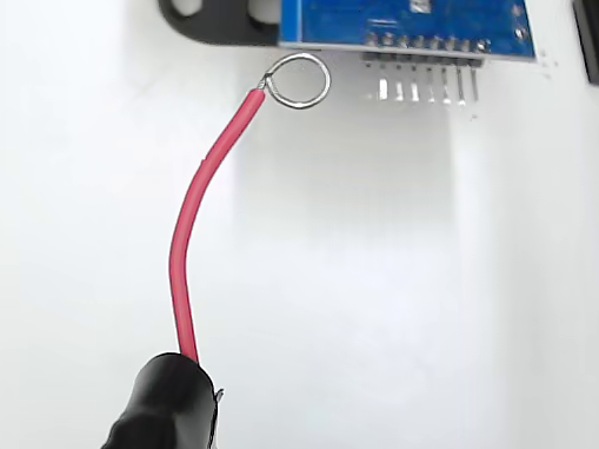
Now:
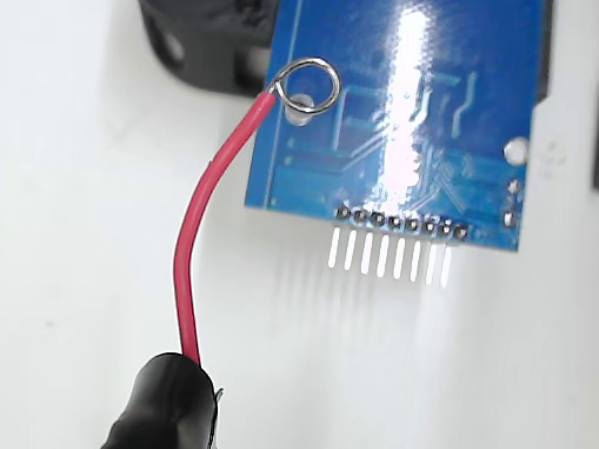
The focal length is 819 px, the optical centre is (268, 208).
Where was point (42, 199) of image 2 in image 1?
[71, 149]
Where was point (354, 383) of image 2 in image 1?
[409, 278]
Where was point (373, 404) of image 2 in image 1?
[433, 297]
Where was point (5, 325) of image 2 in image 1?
[38, 272]
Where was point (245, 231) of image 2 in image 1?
[275, 150]
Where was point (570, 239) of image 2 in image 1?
[581, 126]
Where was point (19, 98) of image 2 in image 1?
[42, 68]
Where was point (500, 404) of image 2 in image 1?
[559, 282]
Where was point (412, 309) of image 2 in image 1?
[450, 200]
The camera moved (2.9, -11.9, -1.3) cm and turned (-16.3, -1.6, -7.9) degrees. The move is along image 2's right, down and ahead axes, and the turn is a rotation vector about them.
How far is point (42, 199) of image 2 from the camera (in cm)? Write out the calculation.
In image 1: (71, 149)
Lens distortion: too large to triangulate
Depth by eye ≈ 31.5 cm
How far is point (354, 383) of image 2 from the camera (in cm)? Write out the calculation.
In image 1: (409, 278)
Lens distortion: small
With the camera's turn undone = (409, 278) rotated by (16.3, 1.6, 7.9) degrees = (440, 64)
Disparity in y = 64 - 383 = -319 px
Pixels from centre = 64 - 208 = -144 px
Depth = (focal length * move down - pixels from centre * move ahead) / disparity = (819 * (-11.9) - (-144) * (-1.3)) / (-319) = (-9746.1 - 187.2) / (-319) = -9933.3 / (-319) = 31.1 cm
